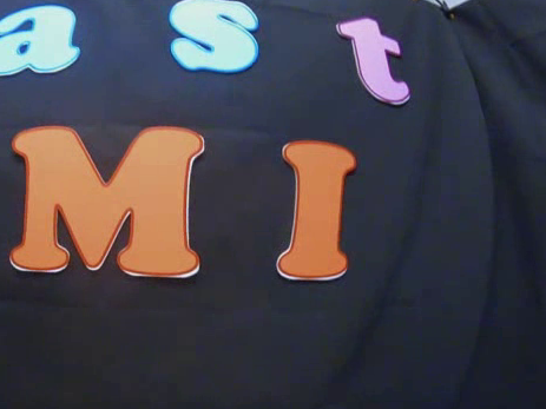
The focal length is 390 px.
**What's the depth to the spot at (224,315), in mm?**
From where the picture was taken, the spot at (224,315) is about 700 millimetres away.

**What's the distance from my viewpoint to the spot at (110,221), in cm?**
Along the camera's viewing axis, the spot at (110,221) is 66 centimetres out.

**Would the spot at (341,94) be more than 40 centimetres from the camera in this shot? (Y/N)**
Y.

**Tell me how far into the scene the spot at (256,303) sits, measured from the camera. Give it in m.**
The distance from the camera to the spot at (256,303) is 0.72 metres.

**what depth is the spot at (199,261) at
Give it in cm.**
The distance from the camera to the spot at (199,261) is 70 centimetres.

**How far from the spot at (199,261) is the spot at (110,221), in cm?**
The direct distance between the spot at (110,221) and the spot at (199,261) works out to 19 centimetres.

